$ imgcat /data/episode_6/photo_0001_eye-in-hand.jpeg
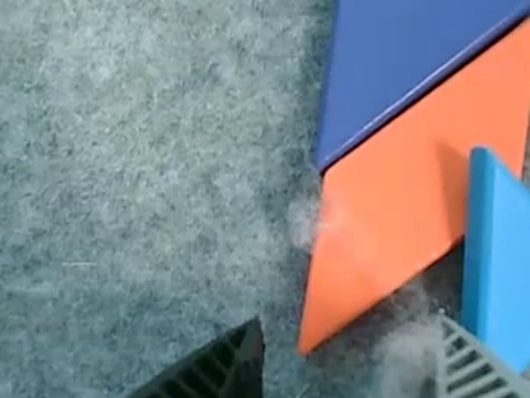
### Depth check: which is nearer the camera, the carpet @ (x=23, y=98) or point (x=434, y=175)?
Point (x=434, y=175).

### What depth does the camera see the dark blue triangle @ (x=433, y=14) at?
About 0.129 m.

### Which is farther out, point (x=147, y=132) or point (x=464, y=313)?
Point (x=147, y=132).

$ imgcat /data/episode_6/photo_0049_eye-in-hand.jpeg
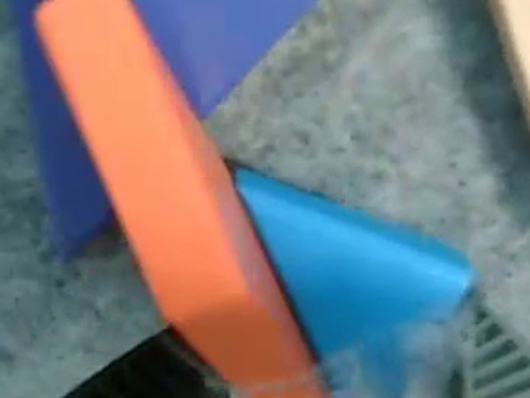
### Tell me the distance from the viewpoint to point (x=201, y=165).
About 0.088 m.

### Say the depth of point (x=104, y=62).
About 0.084 m.

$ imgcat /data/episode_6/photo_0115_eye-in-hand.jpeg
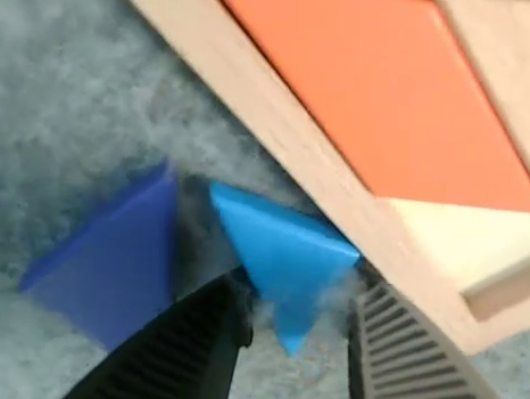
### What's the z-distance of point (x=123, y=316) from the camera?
About 0.118 m.

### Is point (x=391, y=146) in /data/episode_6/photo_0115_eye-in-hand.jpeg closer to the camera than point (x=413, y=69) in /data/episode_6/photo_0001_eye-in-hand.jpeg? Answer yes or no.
Yes.

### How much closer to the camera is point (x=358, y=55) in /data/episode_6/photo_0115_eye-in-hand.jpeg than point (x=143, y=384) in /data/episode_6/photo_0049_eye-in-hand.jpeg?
0.022 m.

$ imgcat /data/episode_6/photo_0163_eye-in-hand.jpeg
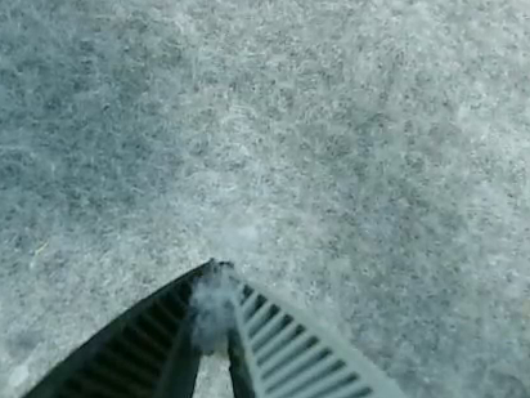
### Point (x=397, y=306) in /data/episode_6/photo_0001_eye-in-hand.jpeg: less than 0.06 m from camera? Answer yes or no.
No.

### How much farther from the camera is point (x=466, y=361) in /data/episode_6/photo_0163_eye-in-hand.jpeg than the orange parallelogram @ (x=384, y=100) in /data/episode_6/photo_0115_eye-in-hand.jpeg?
0.093 m.

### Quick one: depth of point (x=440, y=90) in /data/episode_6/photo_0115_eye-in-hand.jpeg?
About 0.088 m.

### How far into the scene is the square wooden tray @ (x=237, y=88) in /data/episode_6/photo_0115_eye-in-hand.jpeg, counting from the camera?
About 0.089 m.

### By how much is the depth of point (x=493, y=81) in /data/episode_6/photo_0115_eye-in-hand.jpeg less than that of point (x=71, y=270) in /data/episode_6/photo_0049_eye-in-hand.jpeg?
0.032 m.

